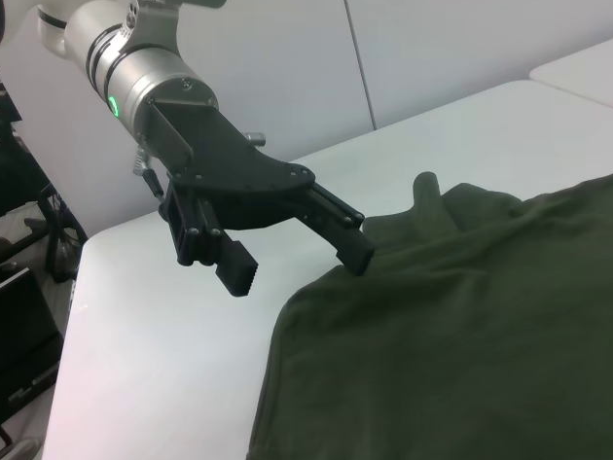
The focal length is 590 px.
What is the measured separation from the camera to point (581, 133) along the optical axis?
57.4 cm

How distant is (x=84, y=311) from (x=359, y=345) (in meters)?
0.283

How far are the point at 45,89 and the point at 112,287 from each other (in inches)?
9.09

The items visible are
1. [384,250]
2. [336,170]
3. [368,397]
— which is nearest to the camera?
[368,397]

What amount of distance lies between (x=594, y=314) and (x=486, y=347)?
71 mm

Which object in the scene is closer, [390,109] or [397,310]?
[397,310]

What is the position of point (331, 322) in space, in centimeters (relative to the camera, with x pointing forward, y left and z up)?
(42.4, -1.8, -6.7)

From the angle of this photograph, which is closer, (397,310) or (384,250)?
(397,310)

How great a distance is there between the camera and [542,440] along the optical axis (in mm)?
305

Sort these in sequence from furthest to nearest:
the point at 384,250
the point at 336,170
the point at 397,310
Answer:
the point at 336,170 > the point at 384,250 > the point at 397,310

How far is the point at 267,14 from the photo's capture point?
67.2cm

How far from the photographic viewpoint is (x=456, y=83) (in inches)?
30.27

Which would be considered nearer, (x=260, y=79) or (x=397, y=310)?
(x=397, y=310)

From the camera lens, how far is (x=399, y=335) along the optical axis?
1.295ft

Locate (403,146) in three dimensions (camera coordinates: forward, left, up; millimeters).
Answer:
(670, -110, 95)

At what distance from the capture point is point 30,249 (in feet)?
7.012

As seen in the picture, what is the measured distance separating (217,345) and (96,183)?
1.103 ft

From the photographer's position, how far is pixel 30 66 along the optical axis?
619 millimetres

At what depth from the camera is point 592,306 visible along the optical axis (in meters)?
0.374

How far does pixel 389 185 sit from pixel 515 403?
0.995ft

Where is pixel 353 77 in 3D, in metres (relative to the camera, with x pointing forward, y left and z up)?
(0.731, -0.058, 0.189)

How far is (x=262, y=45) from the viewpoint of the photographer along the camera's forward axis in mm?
685

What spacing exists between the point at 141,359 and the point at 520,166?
0.376m
